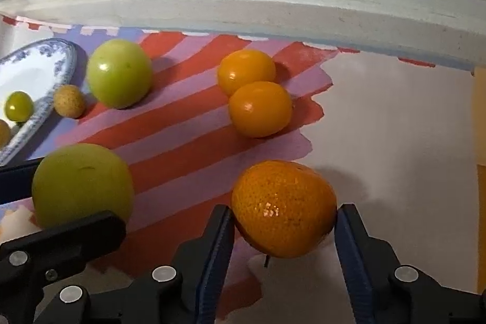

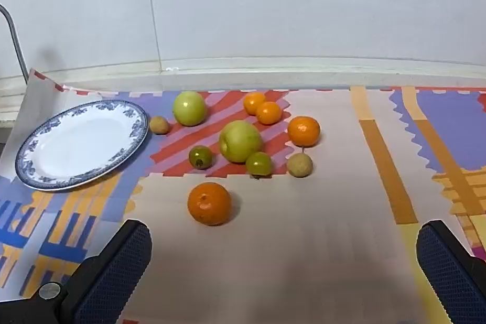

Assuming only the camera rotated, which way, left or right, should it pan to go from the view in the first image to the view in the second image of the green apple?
left

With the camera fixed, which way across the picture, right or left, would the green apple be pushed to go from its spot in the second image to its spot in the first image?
left

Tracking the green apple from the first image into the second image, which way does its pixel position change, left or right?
right

